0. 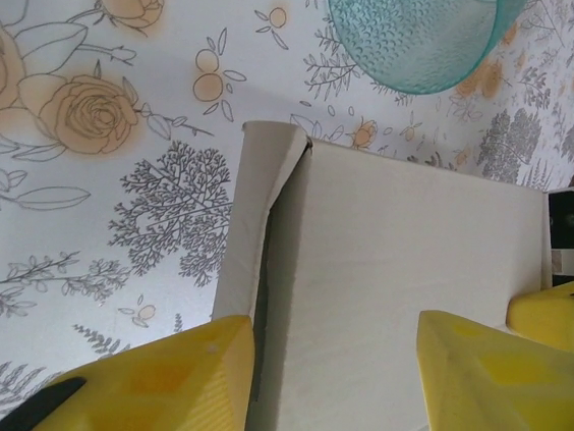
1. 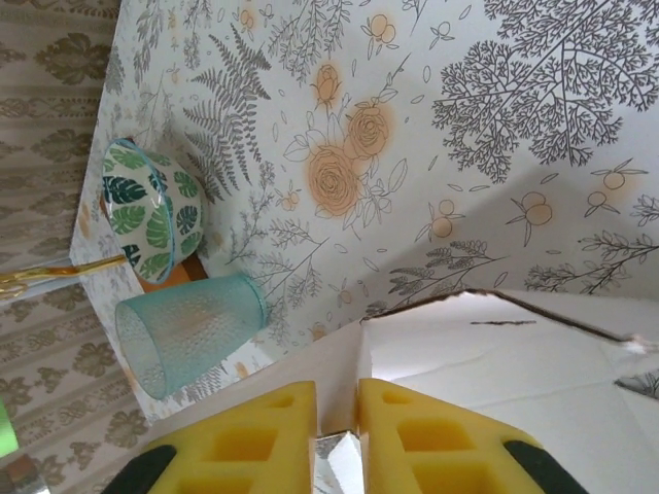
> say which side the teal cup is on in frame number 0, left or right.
right
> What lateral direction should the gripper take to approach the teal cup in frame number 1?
left
